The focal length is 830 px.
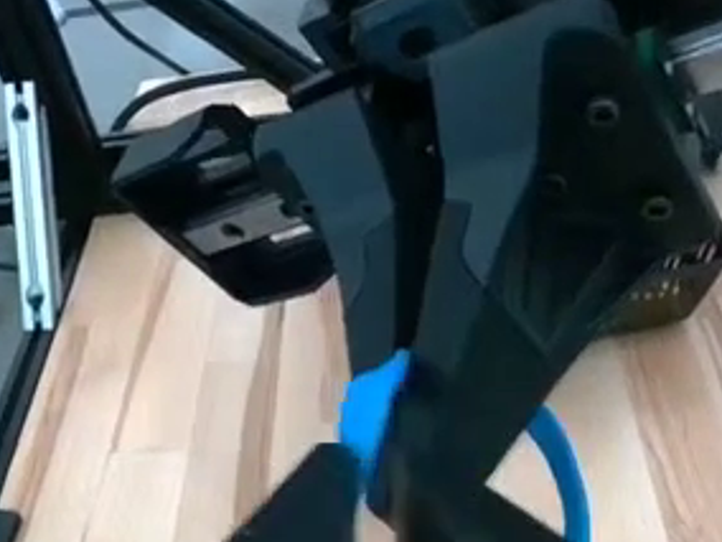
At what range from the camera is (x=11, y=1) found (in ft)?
1.546

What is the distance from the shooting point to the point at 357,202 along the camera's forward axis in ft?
0.499

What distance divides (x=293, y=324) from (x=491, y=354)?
13.79 inches

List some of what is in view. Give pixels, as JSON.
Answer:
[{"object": "band", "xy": [573, 484]}]

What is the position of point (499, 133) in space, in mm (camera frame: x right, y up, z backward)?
(22, 22, -136)

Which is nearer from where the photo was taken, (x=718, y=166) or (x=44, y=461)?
(x=44, y=461)

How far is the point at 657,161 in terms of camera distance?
0.466 feet

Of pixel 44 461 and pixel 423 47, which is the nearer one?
pixel 423 47

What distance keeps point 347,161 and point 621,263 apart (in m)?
0.053

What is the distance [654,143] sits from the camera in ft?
0.458

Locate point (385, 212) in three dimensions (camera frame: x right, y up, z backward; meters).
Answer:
(0.004, 0.010, -0.149)

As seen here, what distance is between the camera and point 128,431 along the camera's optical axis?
43.0cm

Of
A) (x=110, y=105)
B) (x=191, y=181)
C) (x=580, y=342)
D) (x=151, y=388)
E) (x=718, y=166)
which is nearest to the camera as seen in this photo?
(x=580, y=342)

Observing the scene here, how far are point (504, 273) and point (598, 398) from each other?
30.3 cm

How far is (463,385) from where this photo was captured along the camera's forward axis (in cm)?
12.6

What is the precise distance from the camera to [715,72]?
0.475 ft

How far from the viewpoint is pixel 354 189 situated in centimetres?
15.2

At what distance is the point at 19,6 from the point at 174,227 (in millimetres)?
338
